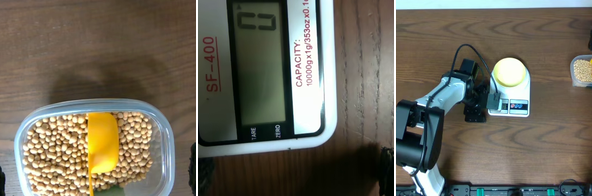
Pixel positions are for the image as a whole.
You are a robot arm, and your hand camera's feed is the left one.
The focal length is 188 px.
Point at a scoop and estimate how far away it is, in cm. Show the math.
Position in the image: (102, 141)
Edges: (88, 160), (118, 159)
Size in pixels = √((118 - 88)² + (160 - 159)²) = 30 px
True size ≈ 3.2 cm
Depth = focal length · true size / size in pixels = 188 · 3.2 / 30 = 20.1 cm
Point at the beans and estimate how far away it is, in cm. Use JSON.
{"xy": [56, 150], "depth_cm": 20.0}
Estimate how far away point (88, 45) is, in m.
0.243
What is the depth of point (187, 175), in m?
0.266
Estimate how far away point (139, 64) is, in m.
0.245
